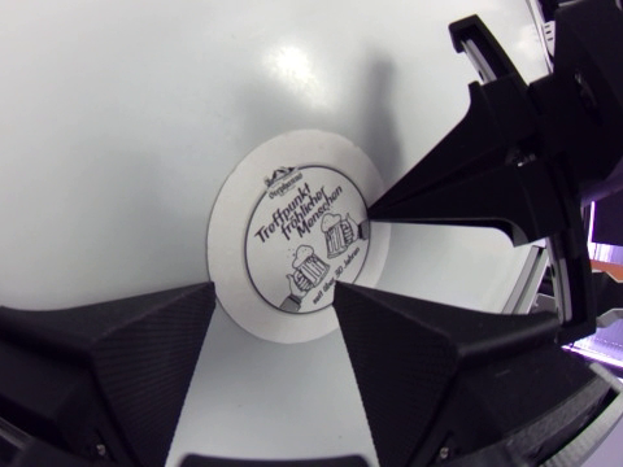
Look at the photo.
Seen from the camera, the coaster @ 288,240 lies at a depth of 12.8 cm.
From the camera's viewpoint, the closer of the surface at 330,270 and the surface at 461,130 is the surface at 461,130.
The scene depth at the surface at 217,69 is 9.7 cm.
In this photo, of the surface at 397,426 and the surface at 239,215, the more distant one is the surface at 239,215.
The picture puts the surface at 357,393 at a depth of 18.2 cm.
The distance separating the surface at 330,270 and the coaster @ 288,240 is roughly 3.0 cm.
